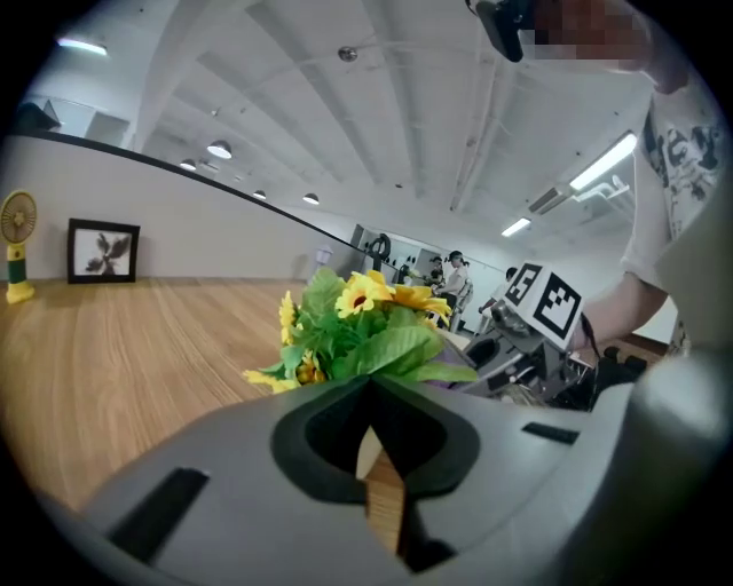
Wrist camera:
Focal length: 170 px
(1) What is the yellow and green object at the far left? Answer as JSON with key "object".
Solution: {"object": "small fan"}
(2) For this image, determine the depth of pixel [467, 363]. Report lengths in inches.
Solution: 7.3in
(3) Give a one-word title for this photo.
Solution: Workspace
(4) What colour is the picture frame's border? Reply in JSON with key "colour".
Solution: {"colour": "black"}
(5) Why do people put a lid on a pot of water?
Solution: So it boils faster
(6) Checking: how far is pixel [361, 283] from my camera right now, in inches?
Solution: 5.3in
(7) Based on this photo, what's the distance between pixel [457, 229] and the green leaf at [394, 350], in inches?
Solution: 235.1in
